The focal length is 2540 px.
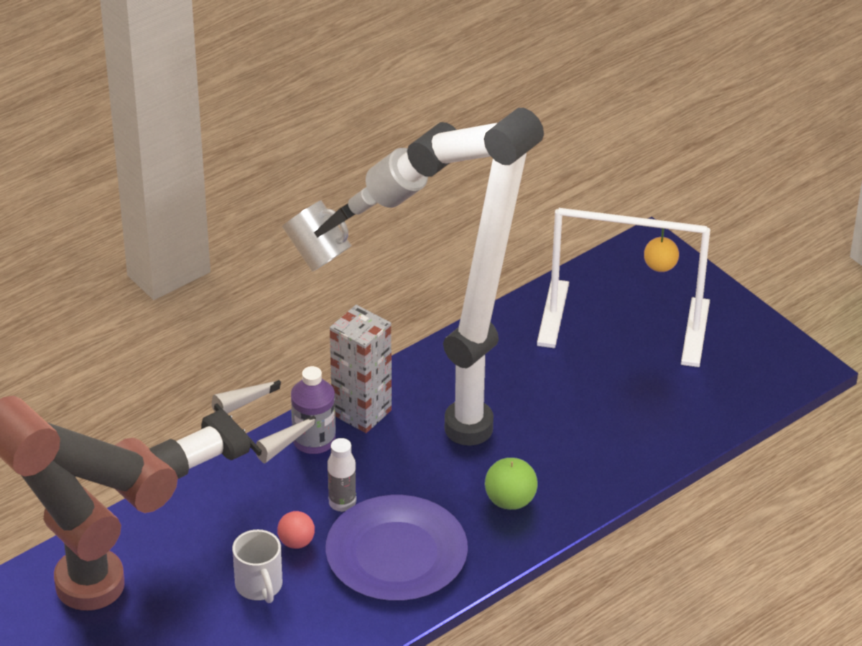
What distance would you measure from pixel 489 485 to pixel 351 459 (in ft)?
0.719

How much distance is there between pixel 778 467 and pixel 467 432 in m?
1.147

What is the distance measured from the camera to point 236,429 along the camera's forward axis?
12.721ft

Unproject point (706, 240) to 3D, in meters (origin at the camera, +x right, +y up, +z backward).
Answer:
(0.447, 0.135, -4.125)

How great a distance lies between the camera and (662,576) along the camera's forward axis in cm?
479.6

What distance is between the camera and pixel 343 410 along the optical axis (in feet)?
13.450

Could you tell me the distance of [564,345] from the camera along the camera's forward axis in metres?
4.252

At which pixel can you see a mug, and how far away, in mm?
(257,565), 3781 mm

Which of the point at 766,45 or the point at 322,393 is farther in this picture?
the point at 766,45

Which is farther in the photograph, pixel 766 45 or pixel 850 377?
pixel 766 45

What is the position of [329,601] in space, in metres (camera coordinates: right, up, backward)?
(-0.153, -0.420, -3.833)

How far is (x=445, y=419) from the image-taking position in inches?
160.55

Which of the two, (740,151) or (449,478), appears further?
(740,151)

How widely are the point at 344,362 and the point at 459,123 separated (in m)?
1.868

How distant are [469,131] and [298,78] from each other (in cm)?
226.2

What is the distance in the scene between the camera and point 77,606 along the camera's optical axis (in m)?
3.807

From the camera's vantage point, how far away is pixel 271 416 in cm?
510.3

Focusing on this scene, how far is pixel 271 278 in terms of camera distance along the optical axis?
5410mm
